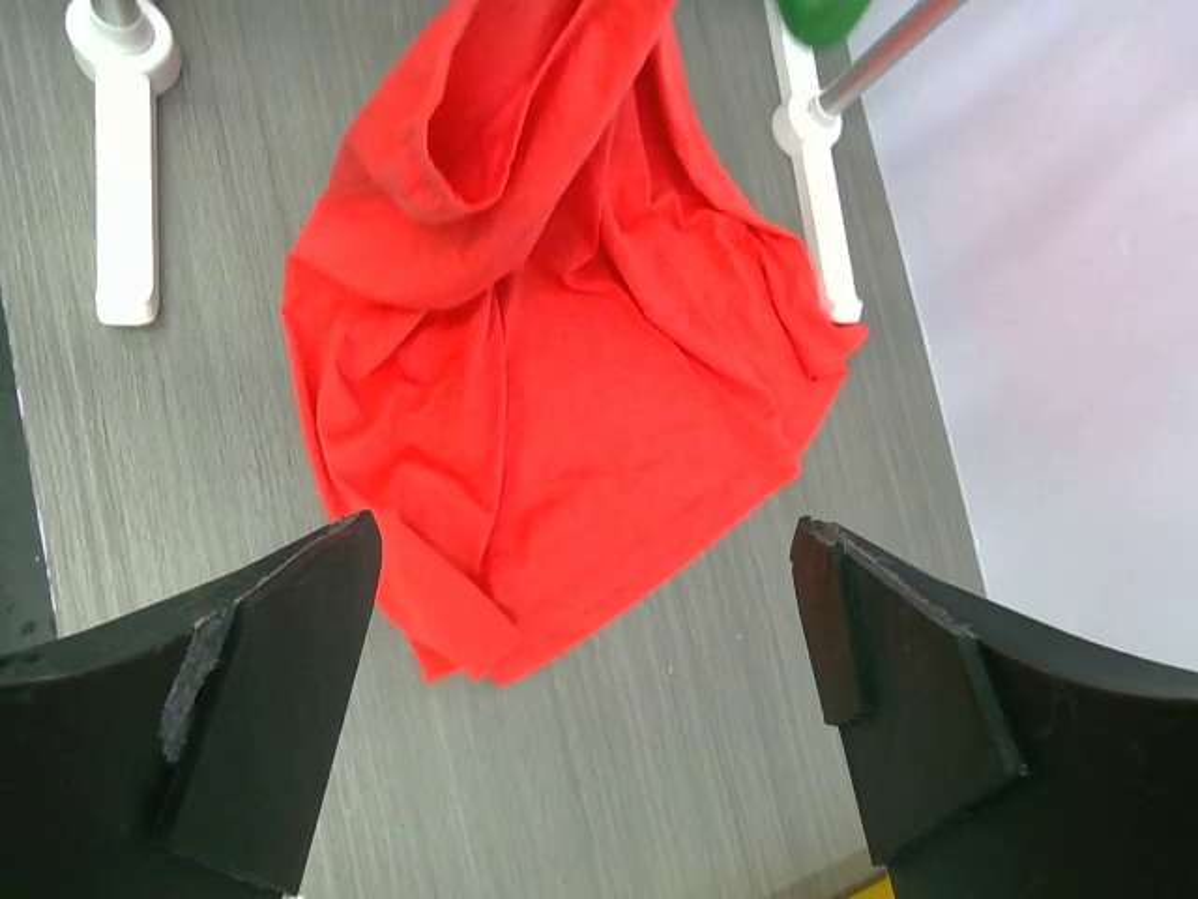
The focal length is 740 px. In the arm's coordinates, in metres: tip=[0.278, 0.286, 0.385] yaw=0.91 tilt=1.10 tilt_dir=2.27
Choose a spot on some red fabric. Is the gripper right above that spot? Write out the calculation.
Red fabric: at (564, 356)
Going straight down, the gripper lands at: (385, 570)
Offset right in the image ≈ 0.119 m
Offset up in the image ≈ 0.160 m
Image right, in the arm's axes = (cos(yaw), sin(yaw)) = (cos(0.91), sin(0.91)) = (0.614, 0.790)
Image up, in the arm's axes = (-sin(yaw), cos(yaw)) = (-0.790, 0.614)
Move = offset right × image right + offset up × image up = 0.119 × (0.614, 0.790) + 0.160 × (-0.790, 0.614) = (-0.053, 0.192) m
Goal = tip + move = (0.278, 0.286) + (-0.053, 0.192) = (0.225, 0.478) m
Distance to move = √((-0.053)² + 0.192²) = 0.199 m
Lined up (within 0.02 m)? 0.199 ≥ 0.02, so no
